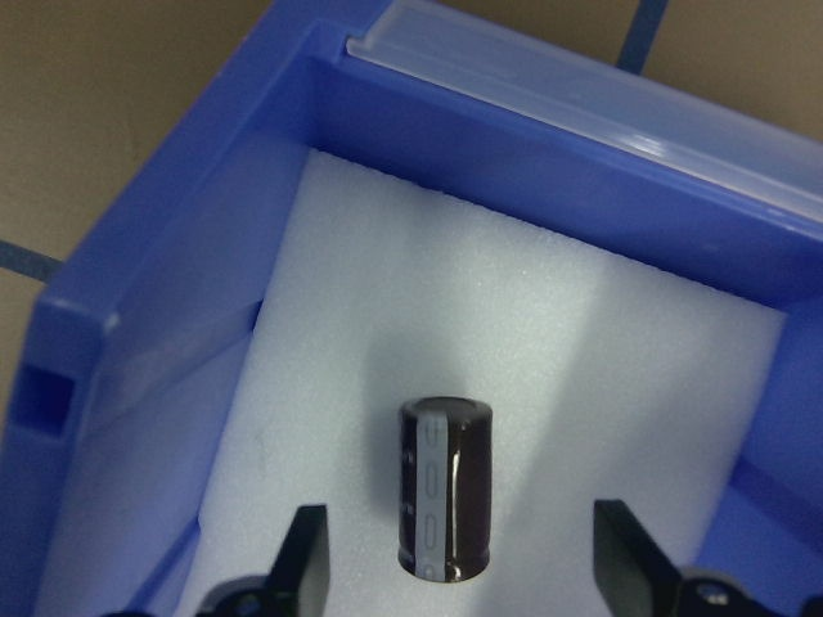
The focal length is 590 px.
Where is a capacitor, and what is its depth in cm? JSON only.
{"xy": [444, 429], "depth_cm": 18.3}
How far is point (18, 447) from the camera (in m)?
0.099
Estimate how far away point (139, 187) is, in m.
0.114
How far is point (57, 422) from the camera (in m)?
0.099
